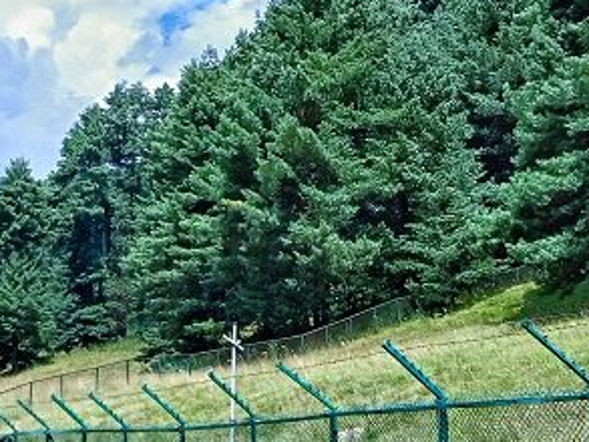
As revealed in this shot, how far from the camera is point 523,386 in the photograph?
71.8ft

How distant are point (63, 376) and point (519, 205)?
23249 millimetres

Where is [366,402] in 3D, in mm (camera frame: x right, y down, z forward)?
(1387, 3593, 23993)

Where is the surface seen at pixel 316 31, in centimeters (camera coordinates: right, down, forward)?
(91, -831, 5269)

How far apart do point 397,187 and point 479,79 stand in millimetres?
13762

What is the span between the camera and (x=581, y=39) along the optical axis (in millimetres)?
32599

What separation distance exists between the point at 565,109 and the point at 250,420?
70.9 feet

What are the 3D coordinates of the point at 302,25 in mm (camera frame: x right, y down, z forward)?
(306, -8702, 53380)

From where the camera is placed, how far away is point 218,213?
52.3m

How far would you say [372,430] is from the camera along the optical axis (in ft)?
55.9

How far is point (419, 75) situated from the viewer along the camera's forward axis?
58.7 metres

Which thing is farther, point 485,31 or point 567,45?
point 485,31

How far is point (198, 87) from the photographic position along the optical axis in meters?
64.7

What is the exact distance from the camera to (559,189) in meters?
32.9

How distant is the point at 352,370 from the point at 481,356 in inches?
163

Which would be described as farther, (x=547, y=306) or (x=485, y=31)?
(x=485, y=31)

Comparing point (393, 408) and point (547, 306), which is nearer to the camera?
point (393, 408)

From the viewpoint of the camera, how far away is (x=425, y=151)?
51390 mm

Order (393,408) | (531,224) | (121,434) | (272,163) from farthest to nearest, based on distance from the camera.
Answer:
(272,163) → (531,224) → (121,434) → (393,408)

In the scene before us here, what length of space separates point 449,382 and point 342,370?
19.3ft

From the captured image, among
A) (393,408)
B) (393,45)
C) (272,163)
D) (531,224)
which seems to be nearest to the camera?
(393,408)

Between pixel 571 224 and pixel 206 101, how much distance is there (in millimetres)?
29862

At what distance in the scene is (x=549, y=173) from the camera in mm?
33548
